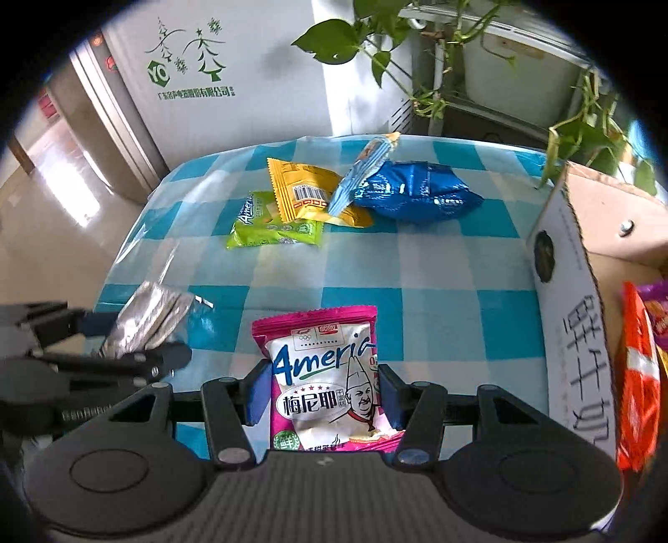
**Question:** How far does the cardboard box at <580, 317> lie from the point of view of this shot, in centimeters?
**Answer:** 13 cm

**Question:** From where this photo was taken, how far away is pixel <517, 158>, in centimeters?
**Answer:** 31 cm

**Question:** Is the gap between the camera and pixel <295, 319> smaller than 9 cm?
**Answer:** no

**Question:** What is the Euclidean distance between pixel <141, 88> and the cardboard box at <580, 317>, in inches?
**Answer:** 28 in

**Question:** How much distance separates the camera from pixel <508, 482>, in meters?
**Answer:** 0.04 m

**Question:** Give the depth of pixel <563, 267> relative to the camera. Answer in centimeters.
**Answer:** 15 cm

